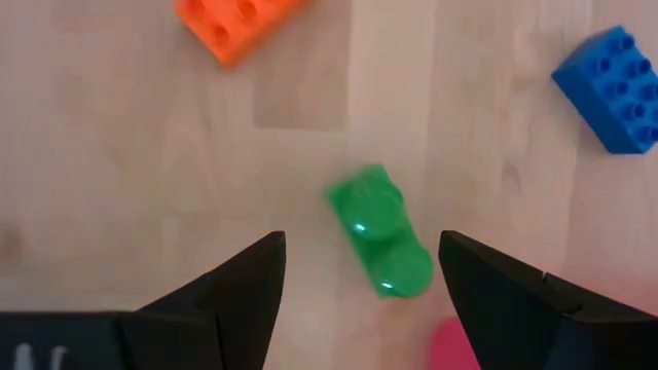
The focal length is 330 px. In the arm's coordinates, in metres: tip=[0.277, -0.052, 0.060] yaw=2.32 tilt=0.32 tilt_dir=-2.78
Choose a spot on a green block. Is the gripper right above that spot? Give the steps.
Green block: at (377, 244)
Going straight down, the gripper lands at: (341, 221)
Error right in the picture ≈ 0.017 m
Error up in the picture ≈ -0.010 m
Picture right, in the arm's axes = (cos(yaw), sin(yaw)) = (cos(2.32), sin(2.32)) = (-0.681, 0.732)
Picture up, in the arm's axes = (-sin(yaw), cos(yaw)) = (-0.732, -0.681)
Move = error right × picture right + error up × picture up = 0.017 × (-0.681, 0.732) + (-0.010) × (-0.732, -0.681) = (-0.004, 0.019) m
Goal = tip + move = (0.277, -0.052) + (-0.004, 0.019) = (0.273, -0.033) m
Length of the move = √((-0.004)² + 0.019²) = 0.019 m
Lined up (within 0.02 m)? 0.019 < 0.02, so yes
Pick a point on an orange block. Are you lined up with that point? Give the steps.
Orange block: at (239, 21)
Going straight down, the gripper lands at: (341, 221)
Error right in the picture ≈ -0.046 m
Error up in the picture ≈ 0.089 m
Picture right, in the arm's axes = (cos(yaw), sin(yaw)) = (cos(2.32), sin(2.32)) = (-0.681, 0.732)
Picture up, in the arm's axes = (-sin(yaw), cos(yaw)) = (-0.732, -0.681)
Move = error right × picture right + error up × picture up = -0.046 × (-0.681, 0.732) + 0.089 × (-0.732, -0.681) = (-0.034, -0.094) m
Goal = tip + move = (0.277, -0.052) + (-0.034, -0.094) = (0.243, -0.146) m
Length of the move = √((-0.034)² + (-0.094)²) = 0.100 m
Lined up (within 0.02 m)? 0.100 ≥ 0.02, so no
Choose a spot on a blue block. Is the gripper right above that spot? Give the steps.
Blue block: at (614, 87)
Going straight down, the gripper lands at: (341, 221)
Error right in the picture ≈ 0.145 m
Error up in the picture ≈ 0.066 m
Picture right, in the arm's axes = (cos(yaw), sin(yaw)) = (cos(2.32), sin(2.32)) = (-0.681, 0.732)
Picture up, in the arm's axes = (-sin(yaw), cos(yaw)) = (-0.732, -0.681)
Move = error right × picture right + error up × picture up = 0.145 × (-0.681, 0.732) + 0.066 × (-0.732, -0.681) = (-0.147, 0.061) m
Goal = tip + move = (0.277, -0.052) + (-0.147, 0.061) = (0.130, 0.009) m
Length of the move = √((-0.147)² + 0.061²) = 0.159 m
Lined up (within 0.02 m)? 0.159 ≥ 0.02, so no
